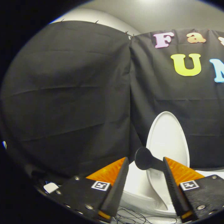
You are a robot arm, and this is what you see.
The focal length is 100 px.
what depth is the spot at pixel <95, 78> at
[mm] 907mm
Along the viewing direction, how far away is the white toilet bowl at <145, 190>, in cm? 34.2cm
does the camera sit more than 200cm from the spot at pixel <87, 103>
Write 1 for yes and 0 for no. 0
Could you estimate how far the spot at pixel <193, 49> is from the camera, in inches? 25.2in
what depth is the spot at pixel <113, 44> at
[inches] 40.0in
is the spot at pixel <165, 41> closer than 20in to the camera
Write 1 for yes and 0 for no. 0
